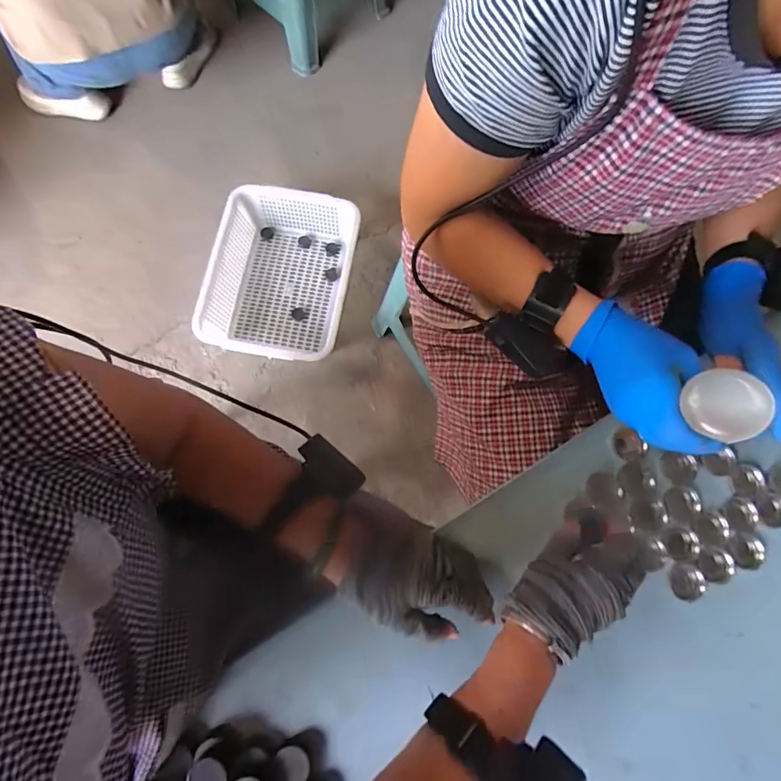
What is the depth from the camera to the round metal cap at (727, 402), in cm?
33.7
